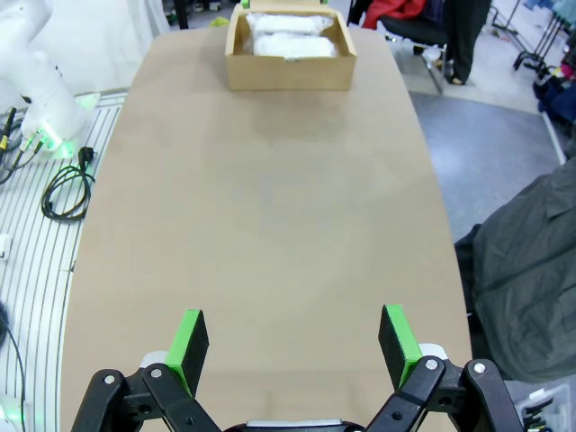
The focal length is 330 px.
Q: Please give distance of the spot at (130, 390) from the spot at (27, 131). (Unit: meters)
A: 0.896 meters
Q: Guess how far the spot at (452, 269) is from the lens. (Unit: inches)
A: 17.8 inches
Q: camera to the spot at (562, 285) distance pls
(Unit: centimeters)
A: 37.6 centimeters
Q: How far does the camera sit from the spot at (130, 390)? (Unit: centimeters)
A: 8.6 centimeters
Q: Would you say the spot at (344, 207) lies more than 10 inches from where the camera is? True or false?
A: true
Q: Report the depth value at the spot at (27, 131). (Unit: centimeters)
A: 64.2 centimeters
